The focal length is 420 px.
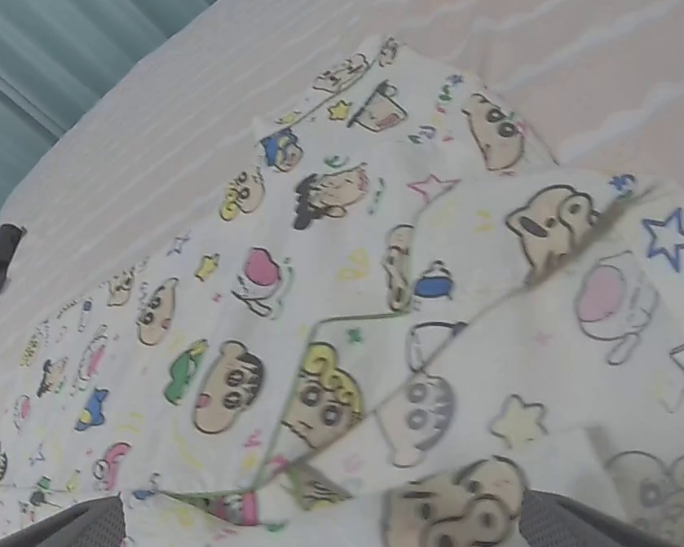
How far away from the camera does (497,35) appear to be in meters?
0.296

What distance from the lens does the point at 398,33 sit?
1.198 ft

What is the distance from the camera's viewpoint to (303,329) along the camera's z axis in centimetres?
22.5

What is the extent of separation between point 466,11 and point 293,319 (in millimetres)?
311

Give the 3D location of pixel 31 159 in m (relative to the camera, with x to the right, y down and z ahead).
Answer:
(-1.362, -0.523, 1.551)

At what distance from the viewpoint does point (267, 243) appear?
278 millimetres

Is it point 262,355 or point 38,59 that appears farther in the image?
point 38,59

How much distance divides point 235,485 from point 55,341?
1.115ft

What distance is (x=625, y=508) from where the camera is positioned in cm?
11.4

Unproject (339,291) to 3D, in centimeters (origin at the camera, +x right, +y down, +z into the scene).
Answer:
(-0.1, 1.0, 23.1)

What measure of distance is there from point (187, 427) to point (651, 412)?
225 mm

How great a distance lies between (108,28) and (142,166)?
1.197 metres

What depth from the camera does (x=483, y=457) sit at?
0.148 m

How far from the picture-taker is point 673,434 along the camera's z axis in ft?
0.393

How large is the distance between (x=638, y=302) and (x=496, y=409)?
0.242ft

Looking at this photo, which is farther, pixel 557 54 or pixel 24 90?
pixel 24 90

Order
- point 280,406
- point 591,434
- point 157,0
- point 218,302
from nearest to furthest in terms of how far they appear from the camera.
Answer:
1. point 591,434
2. point 280,406
3. point 218,302
4. point 157,0

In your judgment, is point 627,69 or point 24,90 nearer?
point 627,69

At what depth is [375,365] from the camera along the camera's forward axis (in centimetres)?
19.1

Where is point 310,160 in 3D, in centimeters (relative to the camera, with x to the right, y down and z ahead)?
(-2.2, -8.2, 30.0)

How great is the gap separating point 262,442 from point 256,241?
13.8cm

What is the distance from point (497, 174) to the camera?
207mm

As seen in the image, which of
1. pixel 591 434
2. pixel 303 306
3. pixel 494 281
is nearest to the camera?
pixel 591 434
